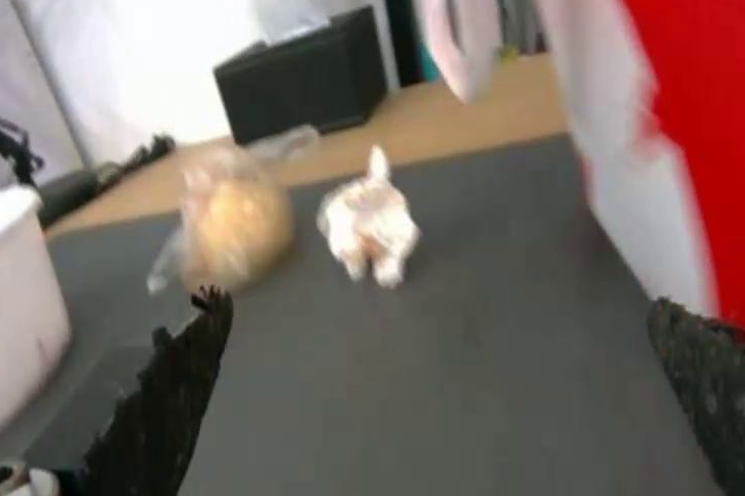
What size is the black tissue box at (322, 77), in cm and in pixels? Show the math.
True span ≈ 23.0 cm
Endpoints: (224, 108), (382, 59)
Span in the image = √((382 - 224)² + (108 - 59)²) = 165 px
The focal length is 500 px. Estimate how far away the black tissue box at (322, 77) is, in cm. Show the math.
Distance from the camera = focal length × true span / span in the image = 500 × 23.0 / 165 = 69.7 cm
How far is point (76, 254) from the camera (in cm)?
59.9
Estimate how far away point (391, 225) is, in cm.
34.2
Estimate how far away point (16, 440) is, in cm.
33.0
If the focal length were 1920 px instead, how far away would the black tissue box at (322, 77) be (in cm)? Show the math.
Distance from the camera = focal length × true span / span in the image = 1920 × 23.0 / 165 = 267.6 cm
